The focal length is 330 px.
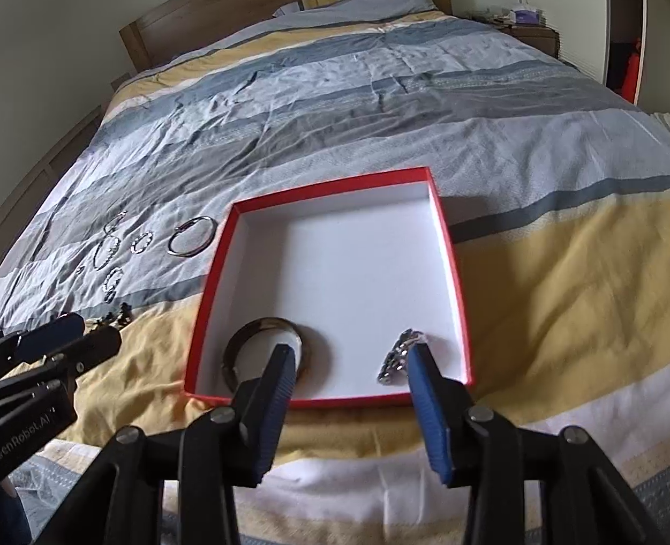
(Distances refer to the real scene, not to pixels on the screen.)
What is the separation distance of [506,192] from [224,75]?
1126 millimetres

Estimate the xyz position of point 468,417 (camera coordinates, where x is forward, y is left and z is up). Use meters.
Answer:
(0.071, -0.033, -0.036)

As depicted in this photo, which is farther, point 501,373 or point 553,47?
point 553,47

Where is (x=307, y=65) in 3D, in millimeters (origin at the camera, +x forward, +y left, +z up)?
(803, 87, 588)

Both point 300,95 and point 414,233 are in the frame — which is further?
point 300,95

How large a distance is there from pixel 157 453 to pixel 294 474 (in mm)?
147

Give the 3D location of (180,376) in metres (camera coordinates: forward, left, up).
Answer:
(0.260, 0.138, -0.092)

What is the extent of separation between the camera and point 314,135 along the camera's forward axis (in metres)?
0.48

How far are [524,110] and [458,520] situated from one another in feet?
1.67

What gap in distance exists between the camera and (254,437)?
2.78 inches

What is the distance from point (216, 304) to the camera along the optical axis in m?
0.28

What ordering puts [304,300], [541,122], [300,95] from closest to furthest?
1. [304,300]
2. [541,122]
3. [300,95]

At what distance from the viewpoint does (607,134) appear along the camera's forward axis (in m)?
0.31

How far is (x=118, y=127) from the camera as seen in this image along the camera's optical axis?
3.463ft

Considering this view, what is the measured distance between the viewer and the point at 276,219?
0.35 meters

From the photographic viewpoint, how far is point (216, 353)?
10.41 inches

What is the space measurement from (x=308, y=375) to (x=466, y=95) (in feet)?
1.62

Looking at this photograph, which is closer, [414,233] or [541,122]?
[414,233]

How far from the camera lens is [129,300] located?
34.5 cm

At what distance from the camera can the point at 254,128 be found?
569 millimetres

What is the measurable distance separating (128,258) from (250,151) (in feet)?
0.84

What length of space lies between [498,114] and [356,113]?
22.6cm

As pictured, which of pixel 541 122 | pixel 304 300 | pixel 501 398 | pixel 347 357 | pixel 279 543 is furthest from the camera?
pixel 541 122
